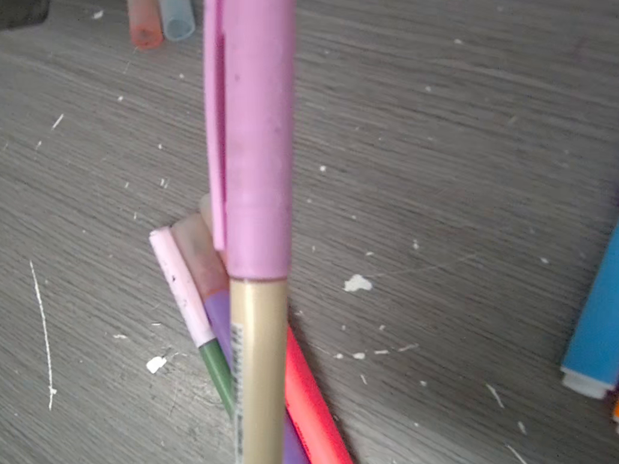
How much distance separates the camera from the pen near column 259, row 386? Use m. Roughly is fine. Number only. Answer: 0.08
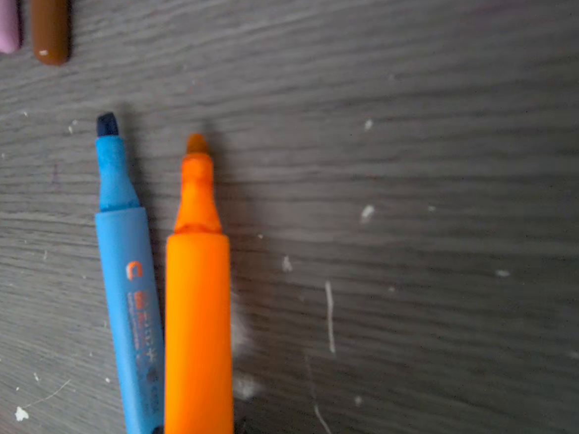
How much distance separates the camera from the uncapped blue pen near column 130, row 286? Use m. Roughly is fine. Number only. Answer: 0.09
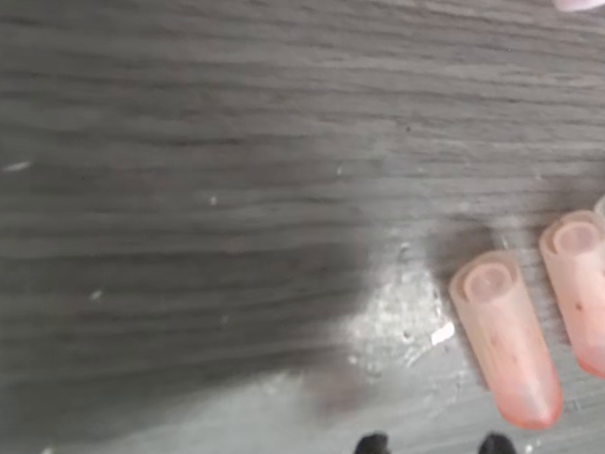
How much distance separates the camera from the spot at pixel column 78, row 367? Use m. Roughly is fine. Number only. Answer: 0.11
